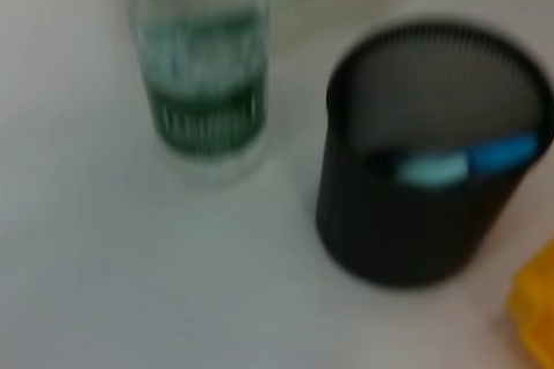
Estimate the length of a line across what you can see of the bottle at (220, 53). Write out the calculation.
Actual span ≈ 5.7 cm
Endpoints: (138, 53), (267, 53)
Span in the image = 267 - 138 = 129 px
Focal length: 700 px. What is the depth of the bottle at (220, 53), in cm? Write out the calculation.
Distance from the camera = focal length × actual span / span in the image = 700 × 5.7 / 129 = 30.9 cm
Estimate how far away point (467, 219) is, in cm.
27.4
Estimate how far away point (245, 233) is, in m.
0.356
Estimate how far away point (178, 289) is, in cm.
34.4
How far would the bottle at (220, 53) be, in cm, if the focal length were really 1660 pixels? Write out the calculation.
Distance from the camera = focal length × actual span / span in the image = 1660 × 5.7 / 129 = 73.3 cm
